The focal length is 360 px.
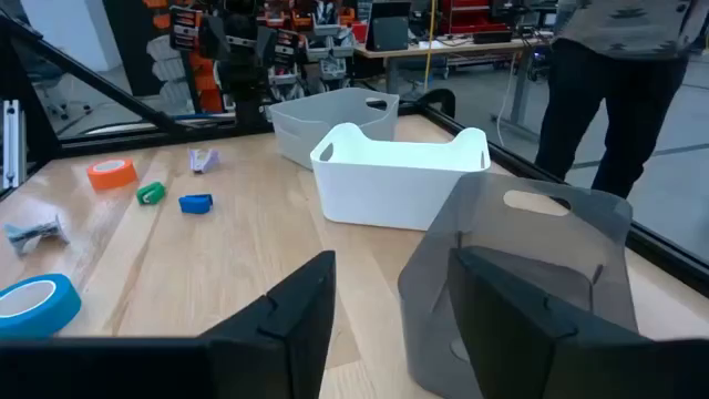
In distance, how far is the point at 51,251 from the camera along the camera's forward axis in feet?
1.320

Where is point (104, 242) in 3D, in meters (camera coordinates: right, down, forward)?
(-0.294, 0.048, 0.415)

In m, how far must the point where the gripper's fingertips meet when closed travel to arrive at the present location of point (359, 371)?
0.185

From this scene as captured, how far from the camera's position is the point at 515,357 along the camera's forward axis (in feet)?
0.225

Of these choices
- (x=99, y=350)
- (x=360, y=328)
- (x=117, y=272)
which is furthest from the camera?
(x=117, y=272)

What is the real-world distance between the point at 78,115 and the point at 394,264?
450.1 centimetres

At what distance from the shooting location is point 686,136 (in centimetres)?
283.4

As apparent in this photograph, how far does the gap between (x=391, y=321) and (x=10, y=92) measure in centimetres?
71.8

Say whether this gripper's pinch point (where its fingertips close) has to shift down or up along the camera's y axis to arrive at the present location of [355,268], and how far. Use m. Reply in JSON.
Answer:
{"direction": "down", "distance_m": 0.049}

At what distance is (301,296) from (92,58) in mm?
5443

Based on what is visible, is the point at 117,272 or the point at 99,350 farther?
the point at 117,272

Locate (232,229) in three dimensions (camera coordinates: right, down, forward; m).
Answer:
(-0.149, 0.034, 0.429)

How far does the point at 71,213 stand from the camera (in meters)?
0.476

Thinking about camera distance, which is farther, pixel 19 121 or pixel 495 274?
pixel 19 121

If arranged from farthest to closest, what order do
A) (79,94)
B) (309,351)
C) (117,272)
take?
1. (79,94)
2. (117,272)
3. (309,351)

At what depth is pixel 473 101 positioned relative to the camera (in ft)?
13.592

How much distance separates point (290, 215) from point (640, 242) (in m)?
0.380

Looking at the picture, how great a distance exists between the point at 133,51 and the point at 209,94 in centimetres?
158.8

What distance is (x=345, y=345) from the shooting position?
0.926ft

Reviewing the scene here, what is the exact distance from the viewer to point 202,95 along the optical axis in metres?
2.632

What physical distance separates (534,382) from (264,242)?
36.7cm

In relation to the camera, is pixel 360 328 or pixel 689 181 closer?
pixel 360 328

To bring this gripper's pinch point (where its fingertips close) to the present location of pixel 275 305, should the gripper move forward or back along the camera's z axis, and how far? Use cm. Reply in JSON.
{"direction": "back", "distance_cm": 4.0}

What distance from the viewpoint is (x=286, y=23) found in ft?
7.238

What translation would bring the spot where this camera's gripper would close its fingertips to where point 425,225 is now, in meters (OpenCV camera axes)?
(0.067, 0.009, 0.292)

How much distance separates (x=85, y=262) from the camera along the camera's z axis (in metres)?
0.383

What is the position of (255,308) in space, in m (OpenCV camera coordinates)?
(-0.019, 0.020, 0.068)
